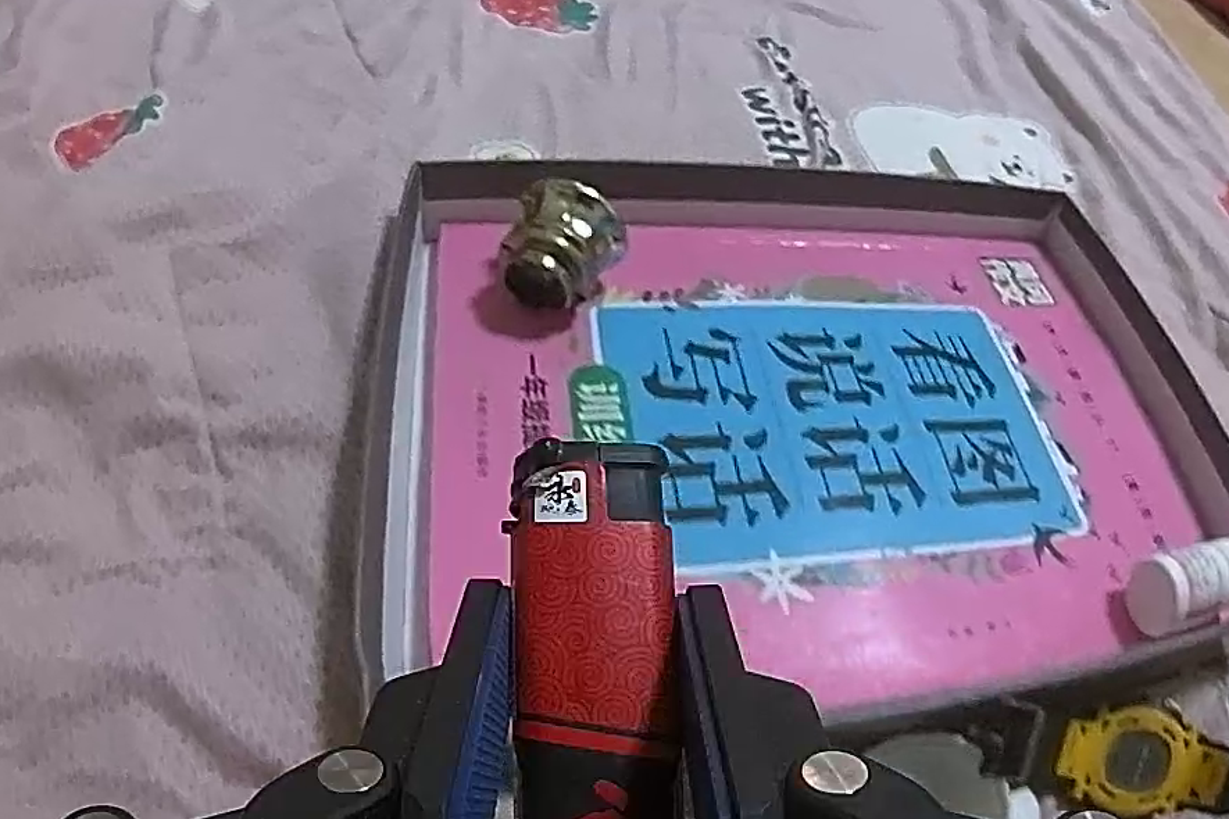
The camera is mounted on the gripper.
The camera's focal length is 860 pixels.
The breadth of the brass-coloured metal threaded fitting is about 4cm.
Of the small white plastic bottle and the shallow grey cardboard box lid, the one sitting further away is the shallow grey cardboard box lid.
